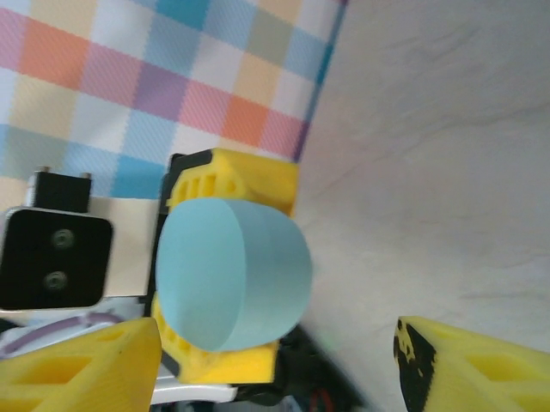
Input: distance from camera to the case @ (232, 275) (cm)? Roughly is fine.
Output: 8
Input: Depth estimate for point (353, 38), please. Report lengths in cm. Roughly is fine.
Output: 63
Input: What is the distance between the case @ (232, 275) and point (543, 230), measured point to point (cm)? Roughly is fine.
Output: 33
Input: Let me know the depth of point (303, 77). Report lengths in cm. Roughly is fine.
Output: 74
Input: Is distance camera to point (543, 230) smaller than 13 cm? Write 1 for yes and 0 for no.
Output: 0
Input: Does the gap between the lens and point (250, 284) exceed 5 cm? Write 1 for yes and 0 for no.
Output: 1
